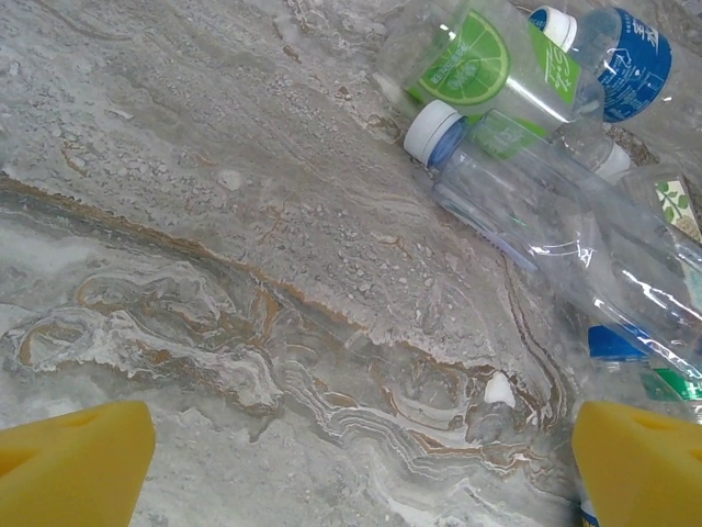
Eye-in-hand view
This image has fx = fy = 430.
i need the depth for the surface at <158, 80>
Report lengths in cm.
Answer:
Approx. 19.7 cm
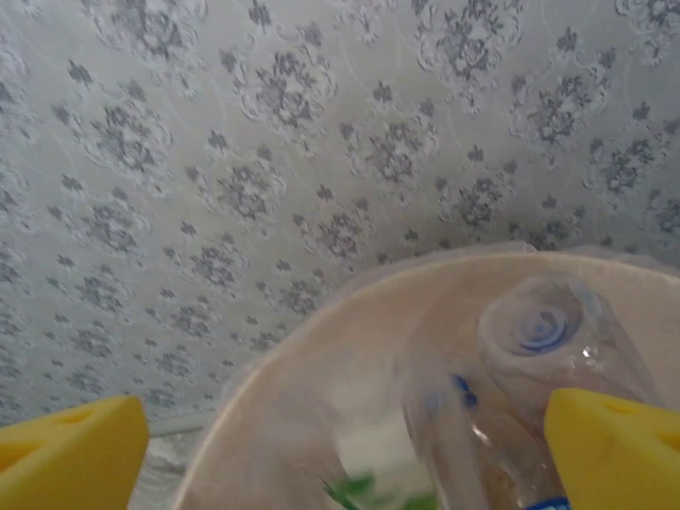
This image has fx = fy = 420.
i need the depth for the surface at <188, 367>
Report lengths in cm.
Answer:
Approx. 47.7 cm
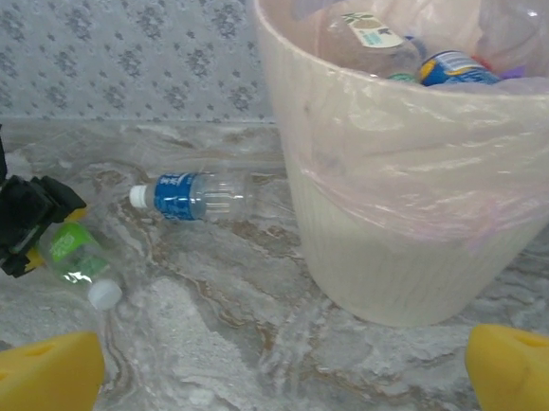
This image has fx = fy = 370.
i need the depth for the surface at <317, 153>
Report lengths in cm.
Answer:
Approx. 22.2 cm
